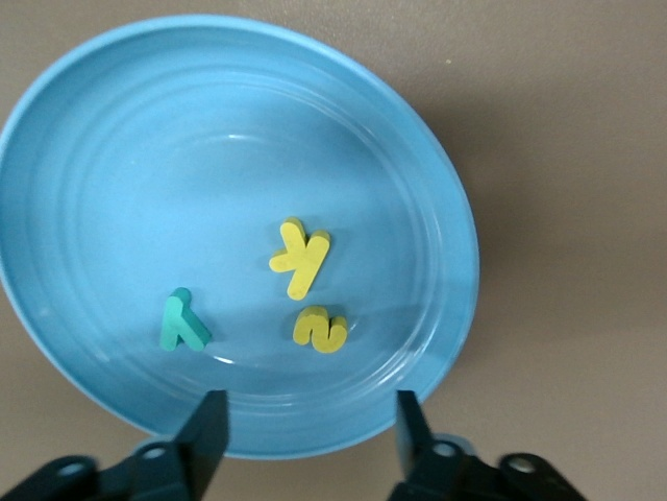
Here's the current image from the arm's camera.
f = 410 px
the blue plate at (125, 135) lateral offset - 0.072 meters left
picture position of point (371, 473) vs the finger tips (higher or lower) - lower
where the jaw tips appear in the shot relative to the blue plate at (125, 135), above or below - below
